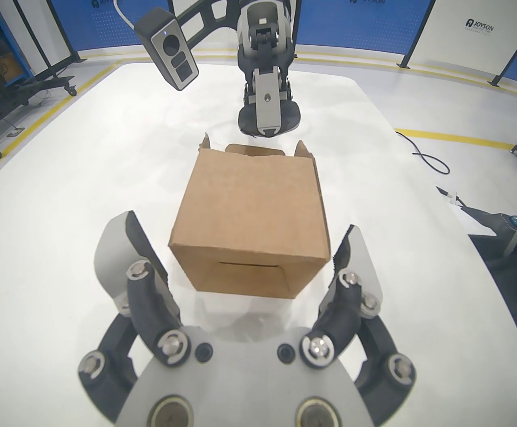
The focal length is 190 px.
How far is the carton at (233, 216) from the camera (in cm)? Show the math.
Real span ≈ 8.0 cm
Edges: (177, 213), (327, 223)
Span in the image = √((327 − 177)² + (223 − 213)²) = 150 px
Depth = focal length × real span ÷ span in the image = 190 × 8.0 ÷ 150 = 10.1 cm
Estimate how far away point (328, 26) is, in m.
2.177
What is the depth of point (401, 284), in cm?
16.5
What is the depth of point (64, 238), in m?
0.179
